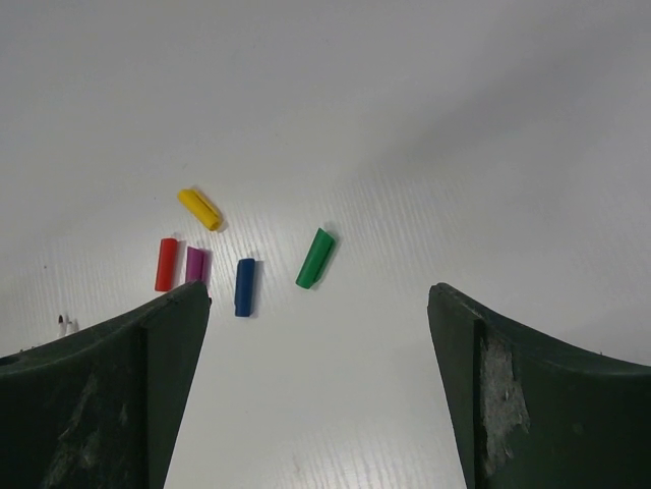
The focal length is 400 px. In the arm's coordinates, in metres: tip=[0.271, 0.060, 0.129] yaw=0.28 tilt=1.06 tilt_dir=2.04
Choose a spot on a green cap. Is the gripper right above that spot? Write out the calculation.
Green cap: at (310, 274)
Spot straight below the gripper: (387, 293)
Error right in the image ≈ -0.050 m
Error up in the image ≈ 0.013 m
Image right, in the arm's axes = (cos(yaw), sin(yaw)) = (cos(0.28), sin(0.28)) = (0.961, 0.276)
Image up, in the arm's axes = (-sin(yaw), cos(yaw)) = (-0.276, 0.961)
Move = error right * image right + error up * image up = -0.050 * (0.961, 0.276) + 0.013 * (-0.276, 0.961) = (-0.052, -0.001) m
Goal = tip + move = (0.271, 0.060) + (-0.052, -0.001) = (0.219, 0.059) m
Length of the move = sqrt((-0.052)^2 + (-0.001)^2) = 0.052 m
Lined up (within 0.02 m)? 0.052 >= 0.02, so no
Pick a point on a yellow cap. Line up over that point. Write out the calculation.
Yellow cap: at (190, 198)
Spot straight below the gripper: (387, 293)
Error right in the image ≈ -0.149 m
Error up in the image ≈ 0.073 m
Image right, in the arm's axes = (cos(yaw), sin(yaw)) = (cos(0.28), sin(0.28)) = (0.961, 0.276)
Image up, in the arm's axes = (-sin(yaw), cos(yaw)) = (-0.276, 0.961)
Move = error right * image right + error up * image up = -0.149 * (0.961, 0.276) + 0.073 * (-0.276, 0.961) = (-0.163, 0.029) m
Goal = tip + move = (0.271, 0.060) + (-0.163, 0.029) = (0.108, 0.089) m
Length of the move = sqrt((-0.163)^2 + 0.029^2) = 0.166 m
Lined up to begin with (within 0.02 m)? 0.166 >= 0.02, so no
